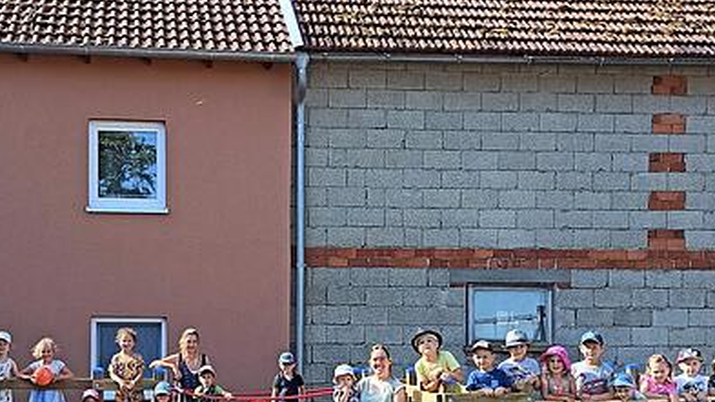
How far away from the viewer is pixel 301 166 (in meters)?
14.2

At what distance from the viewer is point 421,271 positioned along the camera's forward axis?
14327 millimetres

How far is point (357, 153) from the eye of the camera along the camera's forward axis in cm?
1435

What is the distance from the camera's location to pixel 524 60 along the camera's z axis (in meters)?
14.3

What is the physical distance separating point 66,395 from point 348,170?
4149mm

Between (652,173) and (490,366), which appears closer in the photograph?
(490,366)

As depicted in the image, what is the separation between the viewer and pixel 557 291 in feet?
47.8

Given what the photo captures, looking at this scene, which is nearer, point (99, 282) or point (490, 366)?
point (490, 366)

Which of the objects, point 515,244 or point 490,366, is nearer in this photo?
point 490,366

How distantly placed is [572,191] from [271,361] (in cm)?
408

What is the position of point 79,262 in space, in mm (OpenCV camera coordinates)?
(-3200, 708, 13828)

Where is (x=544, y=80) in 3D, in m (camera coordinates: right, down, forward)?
(2.21, -1.42, 14.71)

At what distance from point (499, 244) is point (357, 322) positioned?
6.32 feet

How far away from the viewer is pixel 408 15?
48.7ft

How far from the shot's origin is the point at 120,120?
46.3 feet

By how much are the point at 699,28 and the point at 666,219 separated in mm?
2331

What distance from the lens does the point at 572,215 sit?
14649mm

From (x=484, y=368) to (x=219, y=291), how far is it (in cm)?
441

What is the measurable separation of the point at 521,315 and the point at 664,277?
1777mm

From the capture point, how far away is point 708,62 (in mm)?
14579

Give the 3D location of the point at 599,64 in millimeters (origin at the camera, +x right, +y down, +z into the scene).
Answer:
(2817, -1589, 14556)
